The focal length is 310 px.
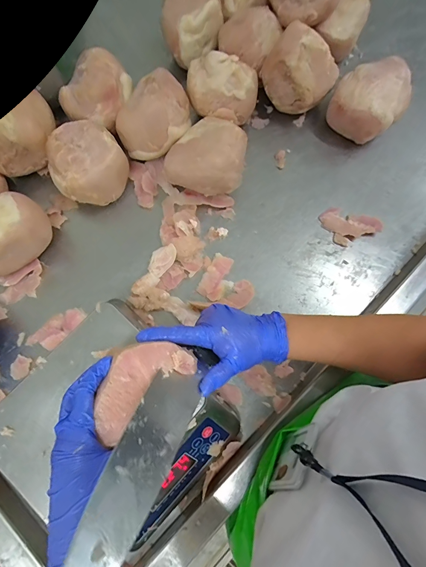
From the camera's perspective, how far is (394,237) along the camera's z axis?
553mm

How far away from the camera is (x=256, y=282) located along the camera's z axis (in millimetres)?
539

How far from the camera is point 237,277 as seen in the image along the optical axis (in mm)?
539

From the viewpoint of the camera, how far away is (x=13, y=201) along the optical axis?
0.460 m

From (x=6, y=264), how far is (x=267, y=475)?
47.1cm

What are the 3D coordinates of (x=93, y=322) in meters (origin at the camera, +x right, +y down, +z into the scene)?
(-0.156, 0.051, 0.405)

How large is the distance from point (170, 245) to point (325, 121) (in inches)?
16.24

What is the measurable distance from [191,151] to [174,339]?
0.314m

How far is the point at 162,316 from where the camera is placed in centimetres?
51.6

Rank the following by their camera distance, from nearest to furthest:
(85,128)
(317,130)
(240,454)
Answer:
(240,454)
(85,128)
(317,130)

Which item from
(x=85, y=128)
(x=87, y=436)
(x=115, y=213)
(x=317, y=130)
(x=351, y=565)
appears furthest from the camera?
(x=317, y=130)

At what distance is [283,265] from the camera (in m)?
0.550

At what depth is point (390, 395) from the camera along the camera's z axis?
0.915 feet

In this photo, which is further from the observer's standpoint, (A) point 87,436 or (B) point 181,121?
(B) point 181,121

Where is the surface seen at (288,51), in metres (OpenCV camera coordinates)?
(0.130, -0.398, 0.529)

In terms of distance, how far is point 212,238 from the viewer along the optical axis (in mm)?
560

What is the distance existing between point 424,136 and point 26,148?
2.465 feet

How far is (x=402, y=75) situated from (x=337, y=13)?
19.4cm

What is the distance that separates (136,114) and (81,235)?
22.8 cm

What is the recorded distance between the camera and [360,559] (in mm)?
191

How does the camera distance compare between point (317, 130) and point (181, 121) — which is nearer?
point (181, 121)

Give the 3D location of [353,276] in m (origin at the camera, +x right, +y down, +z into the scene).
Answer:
(0.244, -0.012, 0.537)
